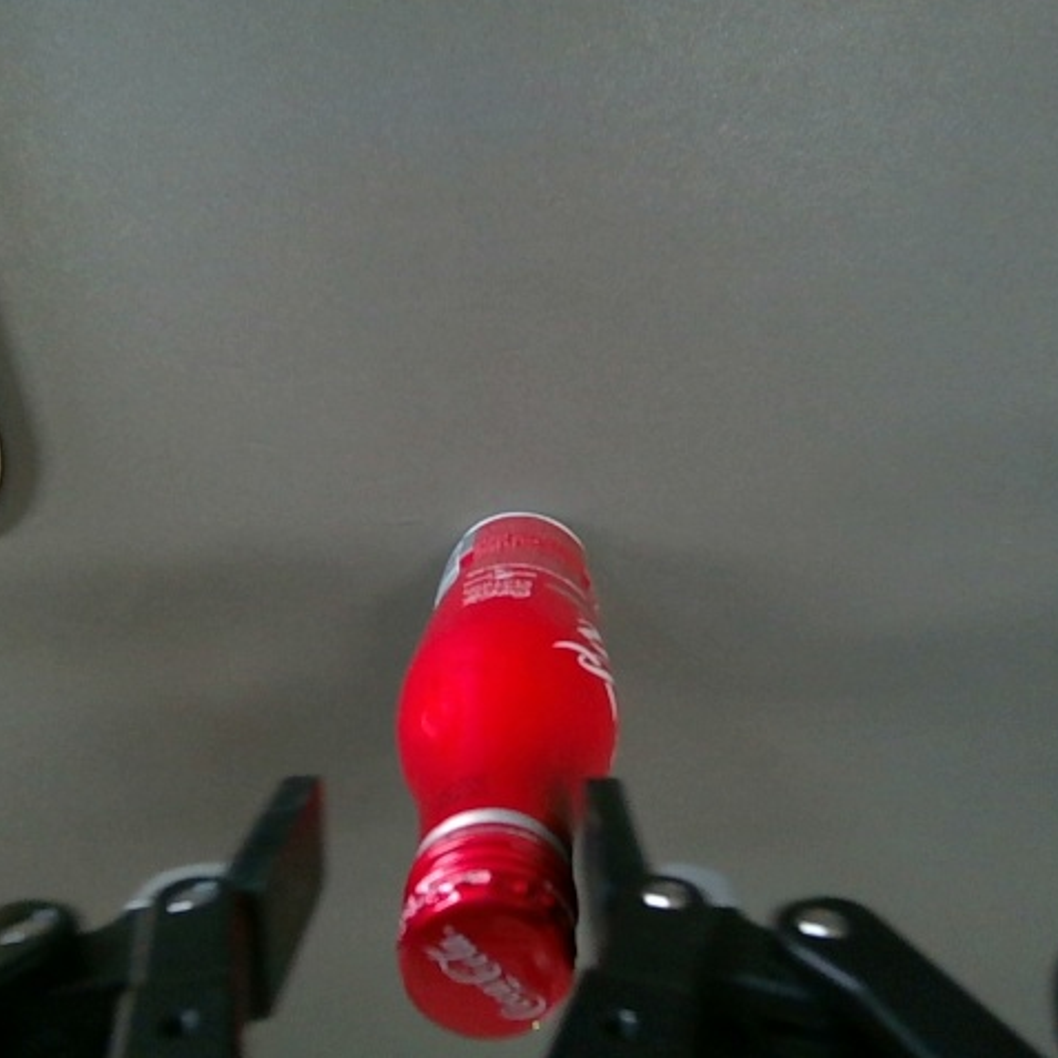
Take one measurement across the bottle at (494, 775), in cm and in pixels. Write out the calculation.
True size ≈ 4.0 cm
Edges: (404, 775), (604, 775)
Size in pixels = 604 - 404 = 200 px
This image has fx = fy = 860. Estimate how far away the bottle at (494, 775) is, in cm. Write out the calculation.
Depth = focal length × true size / size in pixels = 860 × 4.0 / 200 = 17.2 cm
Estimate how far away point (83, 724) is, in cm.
31.5
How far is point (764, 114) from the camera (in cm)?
26.3
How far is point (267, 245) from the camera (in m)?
0.276
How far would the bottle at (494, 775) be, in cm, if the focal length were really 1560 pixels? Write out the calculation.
Depth = focal length × true size / size in pixels = 1560 × 4.0 / 200 = 31.2 cm
